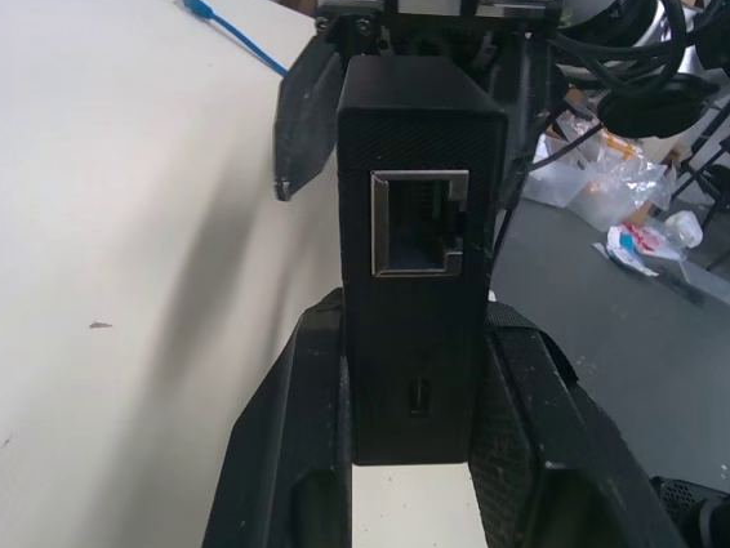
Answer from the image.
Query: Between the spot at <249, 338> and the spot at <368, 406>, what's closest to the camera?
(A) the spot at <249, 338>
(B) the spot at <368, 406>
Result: B
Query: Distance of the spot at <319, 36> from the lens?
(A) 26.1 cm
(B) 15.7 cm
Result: B
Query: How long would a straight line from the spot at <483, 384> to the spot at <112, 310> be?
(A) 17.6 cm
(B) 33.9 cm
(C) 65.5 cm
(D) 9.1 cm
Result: A
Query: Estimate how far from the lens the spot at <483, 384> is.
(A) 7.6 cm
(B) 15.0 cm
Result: A
